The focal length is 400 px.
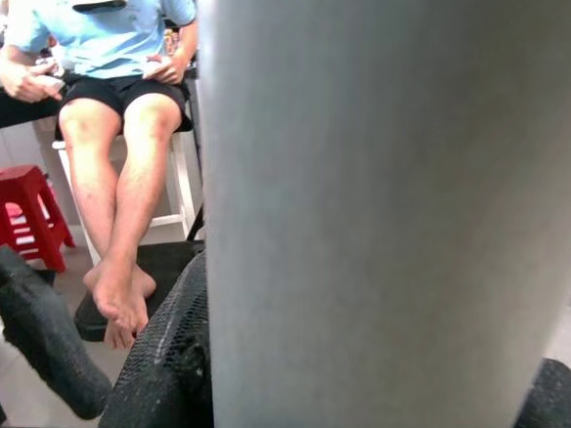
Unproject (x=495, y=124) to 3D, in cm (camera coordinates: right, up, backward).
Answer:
(2.2, 0.9, -4.0)

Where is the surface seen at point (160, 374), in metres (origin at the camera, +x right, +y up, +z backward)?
(-0.019, -0.025, -0.060)

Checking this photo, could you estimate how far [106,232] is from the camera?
3.298 feet

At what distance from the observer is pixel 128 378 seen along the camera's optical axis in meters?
0.061

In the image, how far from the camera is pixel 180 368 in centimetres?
6.1

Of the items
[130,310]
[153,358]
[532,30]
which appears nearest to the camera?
[532,30]

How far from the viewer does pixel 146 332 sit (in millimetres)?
69

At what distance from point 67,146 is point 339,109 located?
1191 millimetres

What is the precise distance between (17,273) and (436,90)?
20.4 cm

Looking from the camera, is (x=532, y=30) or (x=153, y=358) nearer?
(x=532, y=30)

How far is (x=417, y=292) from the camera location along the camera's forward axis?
48mm

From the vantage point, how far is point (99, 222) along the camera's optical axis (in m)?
1.005

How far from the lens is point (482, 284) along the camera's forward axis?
0.158ft

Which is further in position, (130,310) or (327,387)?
(130,310)

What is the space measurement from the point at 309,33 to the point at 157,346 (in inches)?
2.04

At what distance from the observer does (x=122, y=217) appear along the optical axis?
3.256 ft

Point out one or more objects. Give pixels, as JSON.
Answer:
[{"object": "person", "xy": [115, 88]}, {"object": "red stool", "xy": [17, 199]}]
